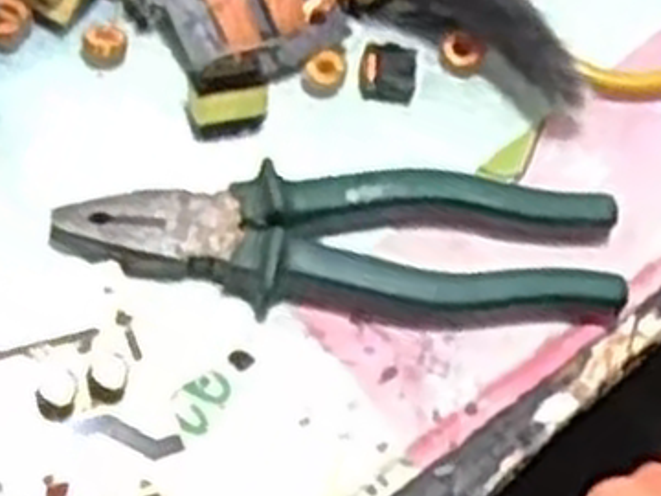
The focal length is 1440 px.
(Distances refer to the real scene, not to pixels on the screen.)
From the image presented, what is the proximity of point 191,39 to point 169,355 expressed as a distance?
0.125 m

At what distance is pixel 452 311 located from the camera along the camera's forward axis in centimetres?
50.8

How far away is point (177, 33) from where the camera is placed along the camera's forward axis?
21.26 inches

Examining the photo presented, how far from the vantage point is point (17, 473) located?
1.493 ft

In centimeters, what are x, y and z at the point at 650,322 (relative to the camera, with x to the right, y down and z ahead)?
(11.6, 2.7, 53.5)

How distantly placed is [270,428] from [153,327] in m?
0.053

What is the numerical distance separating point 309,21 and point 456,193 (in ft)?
0.298

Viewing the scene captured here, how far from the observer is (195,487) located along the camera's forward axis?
18.55 inches

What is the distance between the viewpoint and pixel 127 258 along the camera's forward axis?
49.2 cm

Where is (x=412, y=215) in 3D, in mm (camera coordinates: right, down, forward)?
(29, -11, 518)

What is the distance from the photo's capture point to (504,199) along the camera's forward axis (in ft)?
1.708

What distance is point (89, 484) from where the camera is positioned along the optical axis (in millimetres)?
460

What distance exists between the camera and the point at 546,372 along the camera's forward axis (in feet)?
1.694

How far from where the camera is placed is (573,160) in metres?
0.556

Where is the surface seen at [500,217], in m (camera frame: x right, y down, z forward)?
(0.060, -0.011, 0.522)

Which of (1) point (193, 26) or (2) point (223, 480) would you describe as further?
(1) point (193, 26)

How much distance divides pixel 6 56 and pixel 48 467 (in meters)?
0.167

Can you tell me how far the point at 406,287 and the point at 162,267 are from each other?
8.5cm

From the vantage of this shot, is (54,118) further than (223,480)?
Yes
